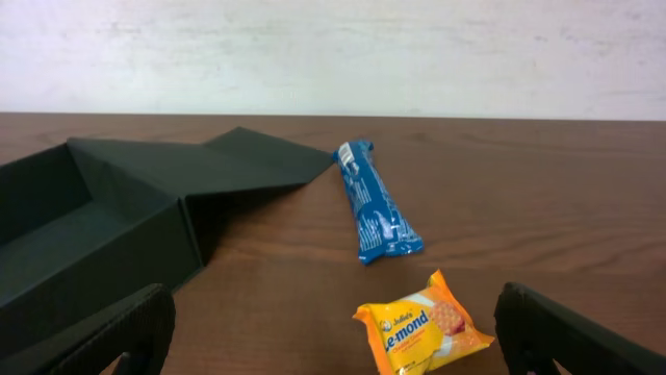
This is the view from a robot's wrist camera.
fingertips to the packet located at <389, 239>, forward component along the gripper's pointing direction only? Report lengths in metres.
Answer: Something like 0.181 metres.
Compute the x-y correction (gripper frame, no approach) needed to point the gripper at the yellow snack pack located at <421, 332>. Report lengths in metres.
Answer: The sideways and vertical offset from the gripper's axis to the yellow snack pack located at <421, 332> is 0.063 metres right and 0.117 metres down.
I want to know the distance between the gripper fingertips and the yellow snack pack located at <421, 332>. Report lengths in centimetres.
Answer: Around 16.5 centimetres to the yellow snack pack located at <421, 332>.
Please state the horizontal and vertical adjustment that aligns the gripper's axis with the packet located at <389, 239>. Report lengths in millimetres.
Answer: To center the packet located at <389, 239> on the tool axis, the gripper moves 52 millimetres right and 95 millimetres down.
